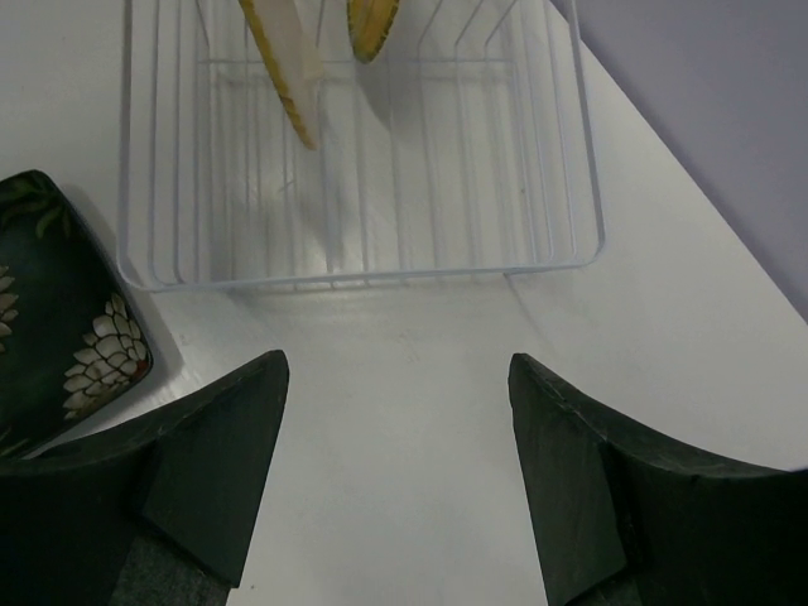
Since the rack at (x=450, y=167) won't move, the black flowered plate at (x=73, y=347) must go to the right in the image to meet it.
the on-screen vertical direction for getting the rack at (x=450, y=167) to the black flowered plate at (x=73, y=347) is down
